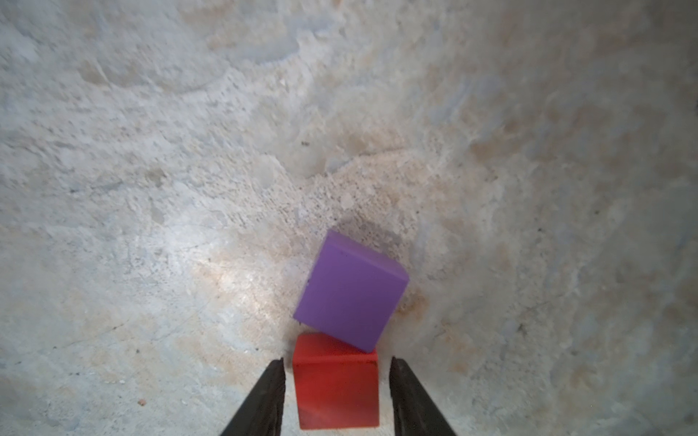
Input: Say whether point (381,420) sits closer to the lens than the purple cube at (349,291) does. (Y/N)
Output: N.
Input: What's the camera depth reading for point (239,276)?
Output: 9.5 cm.
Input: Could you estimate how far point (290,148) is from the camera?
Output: 8.5 cm.
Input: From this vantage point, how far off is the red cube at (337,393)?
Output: 8.9 cm.
